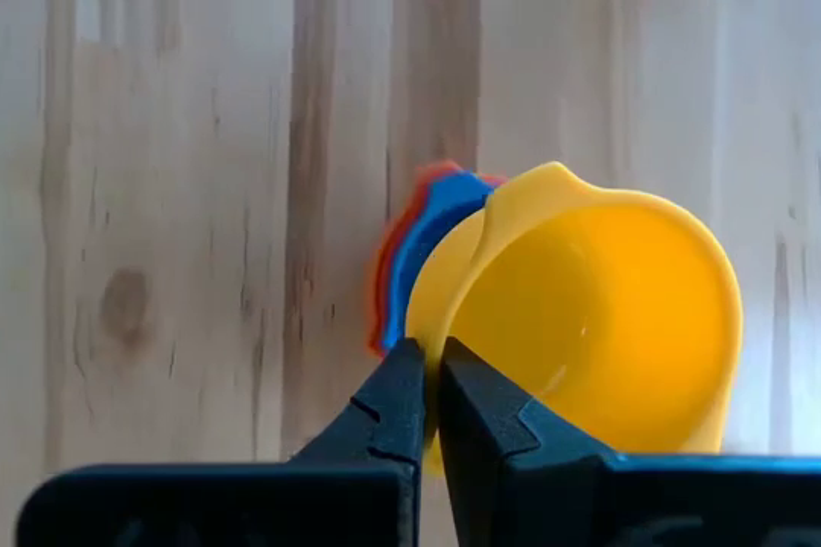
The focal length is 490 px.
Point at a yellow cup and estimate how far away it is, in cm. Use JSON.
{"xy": [576, 281], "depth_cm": 13.7}
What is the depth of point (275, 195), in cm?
21.7
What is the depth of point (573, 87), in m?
0.25
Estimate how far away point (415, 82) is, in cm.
23.0
